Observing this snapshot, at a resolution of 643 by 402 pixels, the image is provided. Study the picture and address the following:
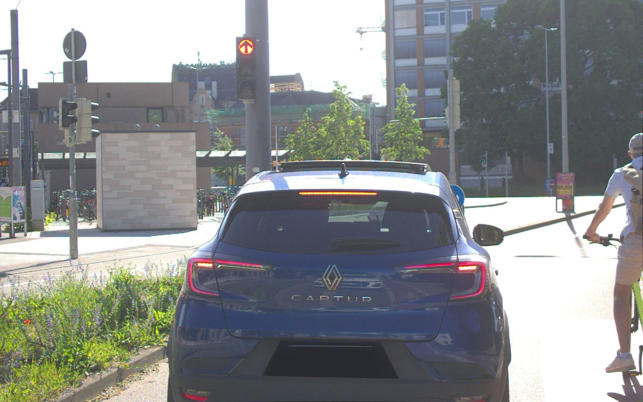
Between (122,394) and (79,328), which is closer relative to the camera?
(122,394)

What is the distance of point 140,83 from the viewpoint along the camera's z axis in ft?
231

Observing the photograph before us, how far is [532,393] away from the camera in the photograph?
27.0ft

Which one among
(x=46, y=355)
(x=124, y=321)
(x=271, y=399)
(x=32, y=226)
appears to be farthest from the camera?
(x=32, y=226)

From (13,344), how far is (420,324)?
4.13 meters

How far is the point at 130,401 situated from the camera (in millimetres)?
7741

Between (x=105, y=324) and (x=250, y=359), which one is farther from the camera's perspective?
(x=105, y=324)

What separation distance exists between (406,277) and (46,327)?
3957mm

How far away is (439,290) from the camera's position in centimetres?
557

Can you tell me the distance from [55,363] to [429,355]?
3.74m

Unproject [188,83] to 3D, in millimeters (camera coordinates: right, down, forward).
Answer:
(-8105, -6994, 70983)

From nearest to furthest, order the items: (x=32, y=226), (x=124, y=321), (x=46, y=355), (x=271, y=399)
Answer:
(x=271, y=399)
(x=46, y=355)
(x=124, y=321)
(x=32, y=226)

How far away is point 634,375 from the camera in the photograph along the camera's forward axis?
26.0 ft

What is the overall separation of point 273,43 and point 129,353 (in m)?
6.98

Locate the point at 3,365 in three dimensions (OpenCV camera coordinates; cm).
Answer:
(-210, 112, 764)

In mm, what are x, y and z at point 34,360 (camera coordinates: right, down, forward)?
(-2045, 1167, 8236)

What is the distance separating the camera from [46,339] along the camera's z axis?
29.3ft

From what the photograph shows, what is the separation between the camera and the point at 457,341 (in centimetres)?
551

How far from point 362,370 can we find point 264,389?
1.65ft

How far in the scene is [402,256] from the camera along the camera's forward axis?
5531 millimetres

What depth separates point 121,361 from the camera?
8.62 m

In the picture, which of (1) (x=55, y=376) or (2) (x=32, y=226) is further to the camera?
(2) (x=32, y=226)

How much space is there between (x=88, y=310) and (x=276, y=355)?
383 centimetres
